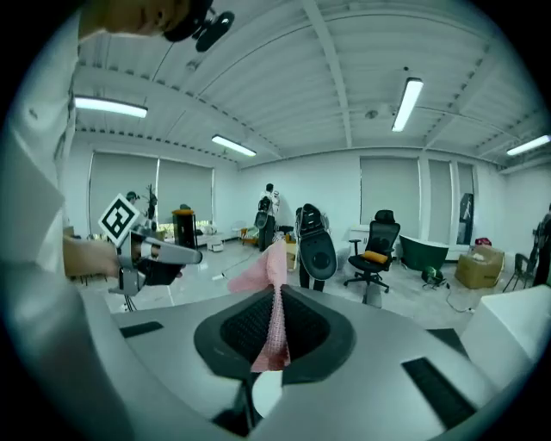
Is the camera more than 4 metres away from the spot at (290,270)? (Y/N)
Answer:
N.
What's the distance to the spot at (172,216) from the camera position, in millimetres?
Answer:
Close to 2890 millimetres.
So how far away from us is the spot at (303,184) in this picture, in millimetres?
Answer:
Looks like 3491 millimetres.
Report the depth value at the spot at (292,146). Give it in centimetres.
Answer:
Around 321.8 centimetres.
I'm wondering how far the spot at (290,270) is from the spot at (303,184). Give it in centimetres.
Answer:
I'd say 230.6 centimetres.
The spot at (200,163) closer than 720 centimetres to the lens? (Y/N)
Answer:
Y.
